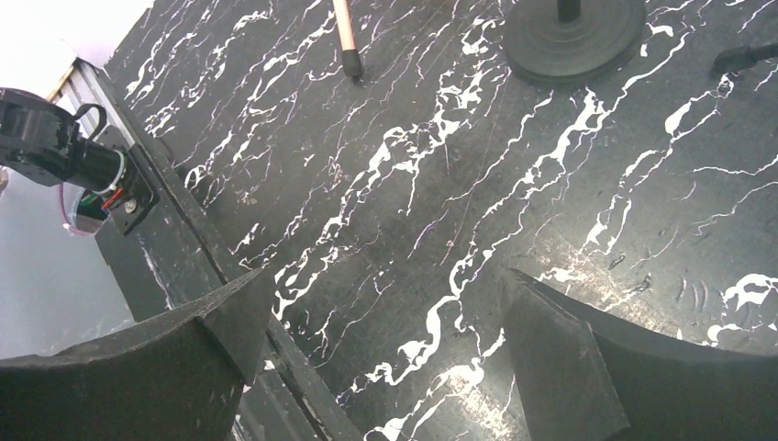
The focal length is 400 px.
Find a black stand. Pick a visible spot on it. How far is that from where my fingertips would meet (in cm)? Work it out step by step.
Where the fingertips would meet: at (384, 275), depth ≈ 14.9 cm
Black stand: at (573, 39), depth ≈ 32.7 cm
Ahead = object depth − fingertip depth = 32.7 − 14.9 = 17.8 cm
Right of the fingertips ≈ 15.5 cm
Down from the fingertips ≈ -17.3 cm
Distance = √(ahead² + right² + down²) = √(17.8² + 15.5² + (-17.3)²) = 29.3 cm
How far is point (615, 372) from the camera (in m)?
0.072
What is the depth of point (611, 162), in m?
0.297
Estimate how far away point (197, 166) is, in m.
0.496
